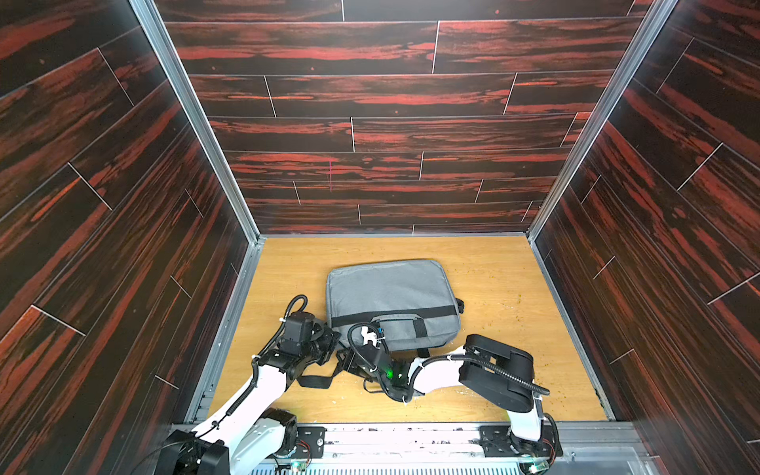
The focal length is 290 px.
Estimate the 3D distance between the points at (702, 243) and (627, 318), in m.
0.262
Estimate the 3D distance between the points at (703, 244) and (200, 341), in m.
1.291
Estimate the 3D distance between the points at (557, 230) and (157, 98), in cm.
131.2
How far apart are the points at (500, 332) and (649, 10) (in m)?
0.900
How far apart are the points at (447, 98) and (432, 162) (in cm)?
19.9
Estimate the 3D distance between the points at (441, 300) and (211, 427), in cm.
70.0
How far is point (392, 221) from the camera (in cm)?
120.0
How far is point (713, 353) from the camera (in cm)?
57.9
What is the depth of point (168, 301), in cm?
77.5
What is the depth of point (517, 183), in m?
1.056
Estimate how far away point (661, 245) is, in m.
0.680
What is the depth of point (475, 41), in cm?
72.1
